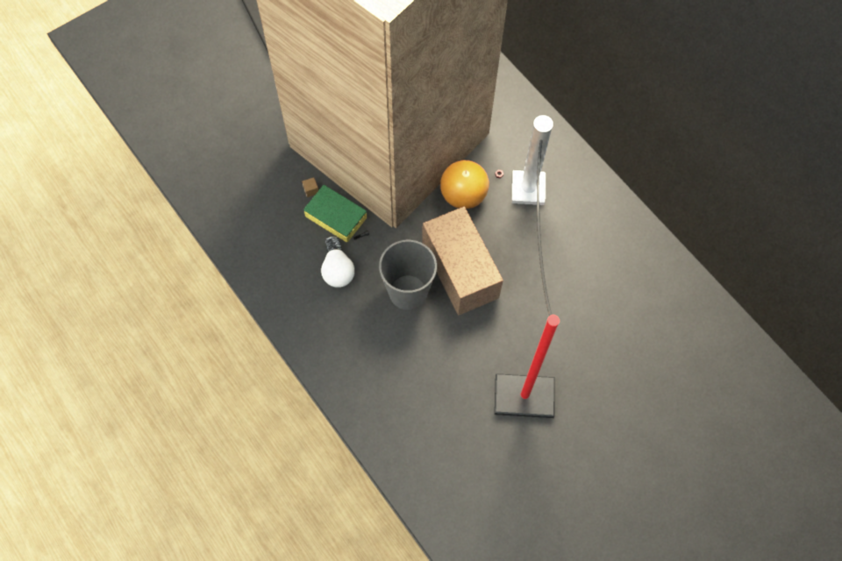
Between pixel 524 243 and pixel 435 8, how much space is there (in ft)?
1.77

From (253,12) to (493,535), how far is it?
106.4cm

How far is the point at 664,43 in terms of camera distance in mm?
1749

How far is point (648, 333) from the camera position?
160.4 cm

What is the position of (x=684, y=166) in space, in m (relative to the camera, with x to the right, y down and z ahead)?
(0.527, -0.229, 1.926)

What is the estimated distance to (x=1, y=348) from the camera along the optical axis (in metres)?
2.30

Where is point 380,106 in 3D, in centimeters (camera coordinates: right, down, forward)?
(-5.7, -24.3, 134.5)

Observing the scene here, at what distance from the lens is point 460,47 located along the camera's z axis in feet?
4.55

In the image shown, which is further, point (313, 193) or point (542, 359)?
point (313, 193)

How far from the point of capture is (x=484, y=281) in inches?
61.13

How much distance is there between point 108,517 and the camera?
2.14 metres

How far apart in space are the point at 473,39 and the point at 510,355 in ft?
1.69

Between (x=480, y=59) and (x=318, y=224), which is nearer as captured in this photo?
(x=480, y=59)

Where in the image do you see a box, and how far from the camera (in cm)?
(462, 260), 156.7 cm

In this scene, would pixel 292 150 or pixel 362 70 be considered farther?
pixel 292 150

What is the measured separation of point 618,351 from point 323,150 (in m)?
0.60

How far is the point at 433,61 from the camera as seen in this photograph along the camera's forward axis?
134.2 centimetres

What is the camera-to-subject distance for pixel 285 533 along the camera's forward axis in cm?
213.2

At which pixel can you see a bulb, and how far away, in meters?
[337,265], 1.588 meters
